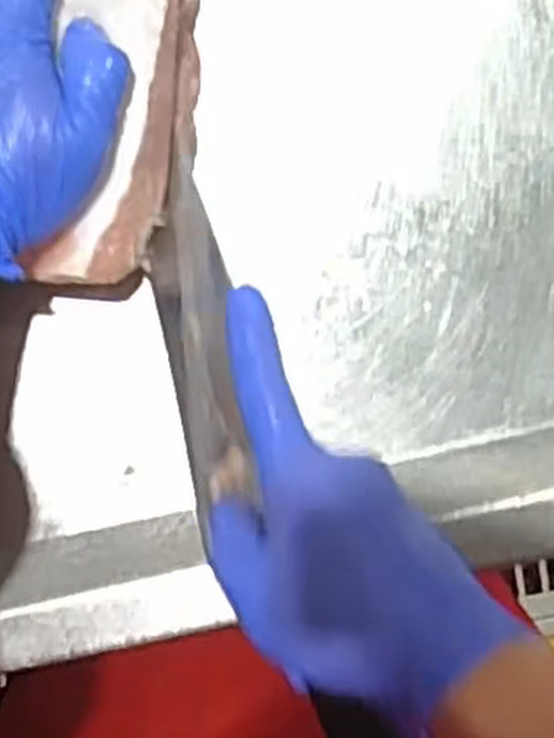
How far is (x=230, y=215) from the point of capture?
0.462 metres

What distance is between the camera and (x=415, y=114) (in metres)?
0.463

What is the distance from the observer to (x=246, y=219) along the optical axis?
0.462 metres

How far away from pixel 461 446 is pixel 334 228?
0.110 metres

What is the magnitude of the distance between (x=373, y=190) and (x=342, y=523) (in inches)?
6.50

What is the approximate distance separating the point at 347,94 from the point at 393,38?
3.0cm

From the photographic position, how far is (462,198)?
0.462 m

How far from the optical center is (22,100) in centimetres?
37.5

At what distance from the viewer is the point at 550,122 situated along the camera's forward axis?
46.1 centimetres

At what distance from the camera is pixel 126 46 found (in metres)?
0.404

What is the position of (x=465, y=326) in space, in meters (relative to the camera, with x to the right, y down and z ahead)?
(0.081, -0.018, 0.465)

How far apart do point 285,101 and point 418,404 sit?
0.472 feet

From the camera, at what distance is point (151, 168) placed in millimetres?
415

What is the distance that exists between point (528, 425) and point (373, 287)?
9.0 cm

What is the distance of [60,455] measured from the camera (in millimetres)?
460

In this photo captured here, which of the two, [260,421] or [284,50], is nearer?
[260,421]

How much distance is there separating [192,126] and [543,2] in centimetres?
15.5

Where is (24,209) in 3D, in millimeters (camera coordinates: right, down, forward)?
(-93, -58, 381)

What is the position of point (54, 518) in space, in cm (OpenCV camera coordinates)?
(-9.8, 6.6, 45.6)

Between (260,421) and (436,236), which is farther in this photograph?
(436,236)
